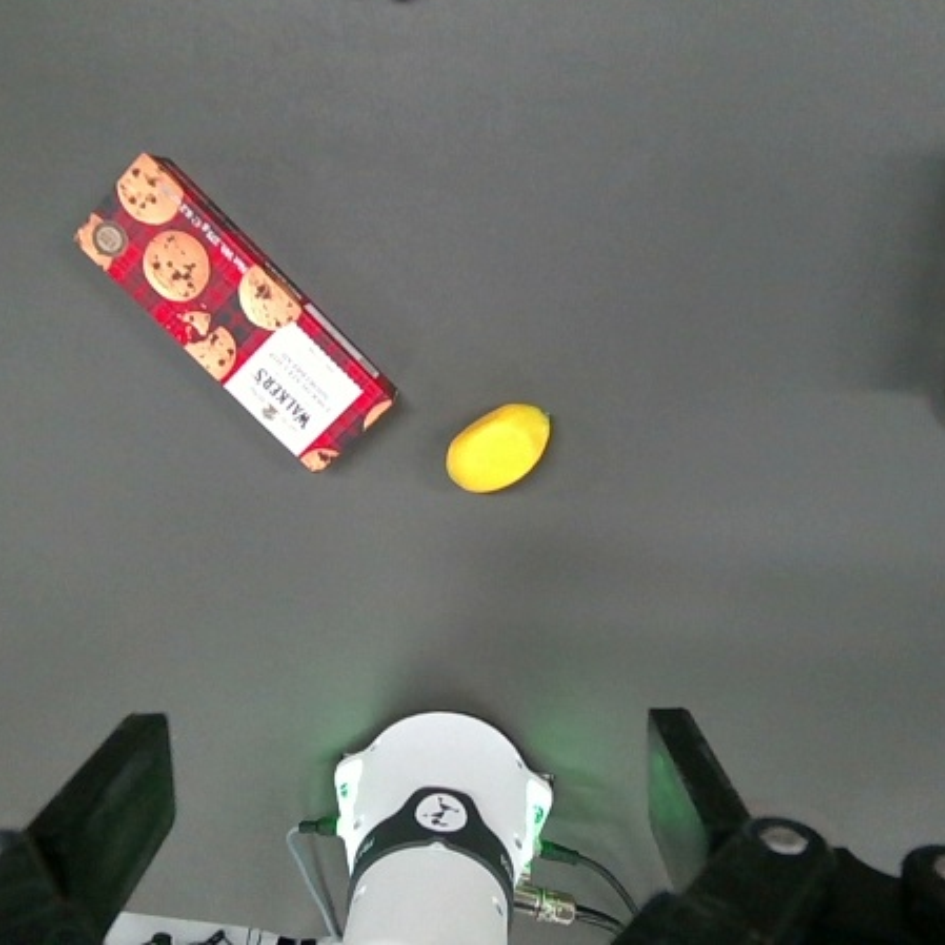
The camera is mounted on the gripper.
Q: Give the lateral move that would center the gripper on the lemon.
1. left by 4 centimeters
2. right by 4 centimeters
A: 2
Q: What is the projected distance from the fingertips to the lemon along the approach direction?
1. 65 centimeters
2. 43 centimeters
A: 2
